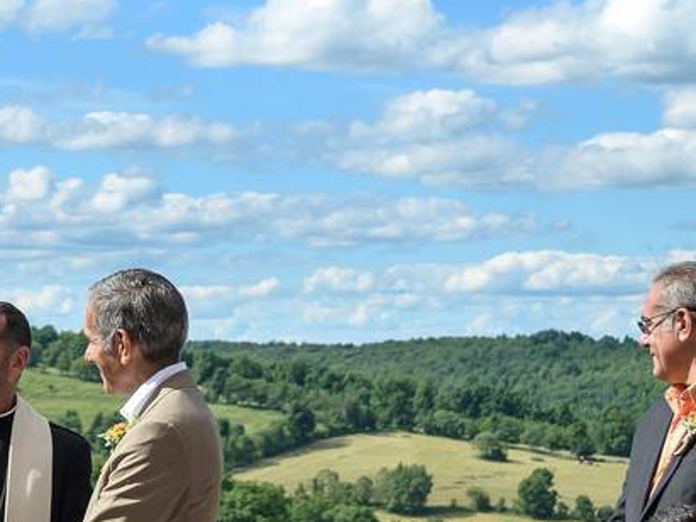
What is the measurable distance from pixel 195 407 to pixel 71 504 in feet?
3.94

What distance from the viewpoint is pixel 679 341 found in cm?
566

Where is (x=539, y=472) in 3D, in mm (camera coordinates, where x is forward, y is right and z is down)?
(77787, 8196, 9042)

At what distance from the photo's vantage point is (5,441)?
6319 millimetres

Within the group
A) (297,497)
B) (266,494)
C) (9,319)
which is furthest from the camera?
(297,497)

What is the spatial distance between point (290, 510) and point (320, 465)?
43.5 ft

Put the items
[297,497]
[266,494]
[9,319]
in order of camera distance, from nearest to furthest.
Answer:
1. [9,319]
2. [266,494]
3. [297,497]

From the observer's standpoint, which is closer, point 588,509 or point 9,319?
point 9,319

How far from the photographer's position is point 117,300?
5.34 m

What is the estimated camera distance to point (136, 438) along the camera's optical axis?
5.22m

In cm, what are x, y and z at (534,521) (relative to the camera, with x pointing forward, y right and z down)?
(7507, 770, 1076)

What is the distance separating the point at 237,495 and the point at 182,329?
56327mm

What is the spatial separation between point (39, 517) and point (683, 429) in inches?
86.7

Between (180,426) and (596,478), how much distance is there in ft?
249

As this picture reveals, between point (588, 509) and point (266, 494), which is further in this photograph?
point (588, 509)

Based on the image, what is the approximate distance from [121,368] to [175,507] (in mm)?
439

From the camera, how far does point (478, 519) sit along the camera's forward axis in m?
74.8

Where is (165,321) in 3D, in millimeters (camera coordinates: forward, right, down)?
(5366, -543, 179)

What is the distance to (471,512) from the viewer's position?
76200 millimetres

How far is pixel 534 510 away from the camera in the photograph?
249ft

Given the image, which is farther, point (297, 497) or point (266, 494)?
point (297, 497)

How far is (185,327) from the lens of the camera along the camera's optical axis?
5.45 metres

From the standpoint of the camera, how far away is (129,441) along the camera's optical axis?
523cm
